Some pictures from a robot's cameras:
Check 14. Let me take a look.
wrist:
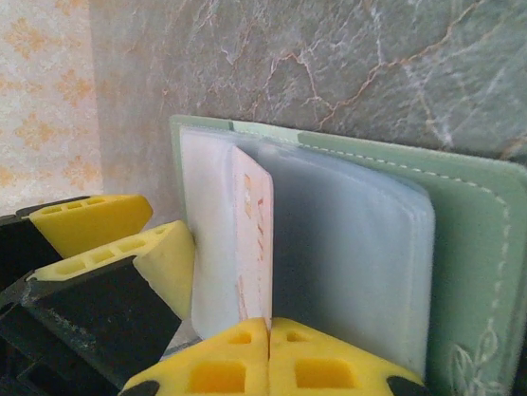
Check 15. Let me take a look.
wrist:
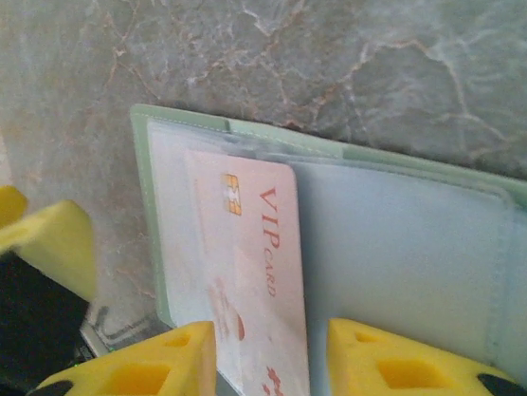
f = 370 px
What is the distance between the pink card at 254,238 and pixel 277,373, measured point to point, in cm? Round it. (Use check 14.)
4 centimeters.
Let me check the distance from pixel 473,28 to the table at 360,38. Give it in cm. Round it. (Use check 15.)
2 centimeters.
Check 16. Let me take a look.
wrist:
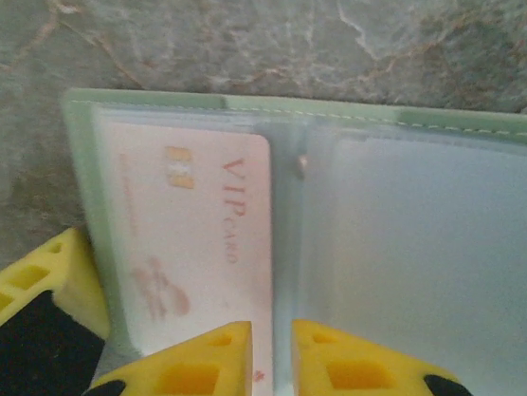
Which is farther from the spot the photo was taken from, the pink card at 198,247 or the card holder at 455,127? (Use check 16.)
The pink card.
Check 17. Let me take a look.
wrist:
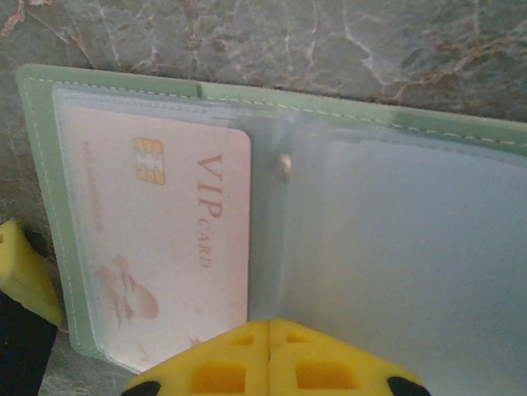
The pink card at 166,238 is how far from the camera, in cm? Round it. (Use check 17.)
11 centimeters.
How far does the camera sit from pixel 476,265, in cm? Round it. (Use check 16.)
8 centimeters.
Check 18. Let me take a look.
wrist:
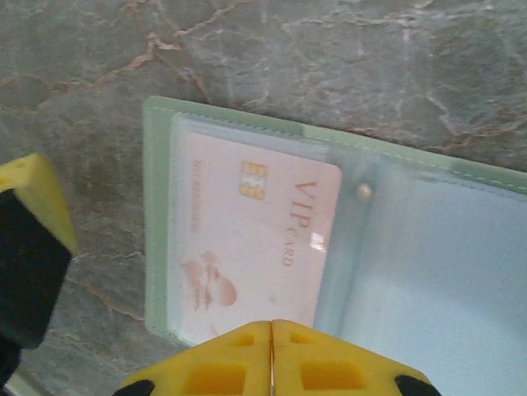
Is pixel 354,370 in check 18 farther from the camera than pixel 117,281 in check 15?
No.
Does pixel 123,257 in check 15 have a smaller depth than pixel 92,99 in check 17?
No.
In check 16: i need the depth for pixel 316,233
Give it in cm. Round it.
10 centimeters.
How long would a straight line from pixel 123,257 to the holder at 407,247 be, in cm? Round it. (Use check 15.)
20 centimeters.
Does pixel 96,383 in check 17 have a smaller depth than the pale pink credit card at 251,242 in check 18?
No.
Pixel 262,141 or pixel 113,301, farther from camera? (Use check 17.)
Pixel 113,301.
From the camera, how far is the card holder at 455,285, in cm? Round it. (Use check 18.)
11 centimeters.
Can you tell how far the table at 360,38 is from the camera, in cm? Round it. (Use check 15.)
8 centimeters.
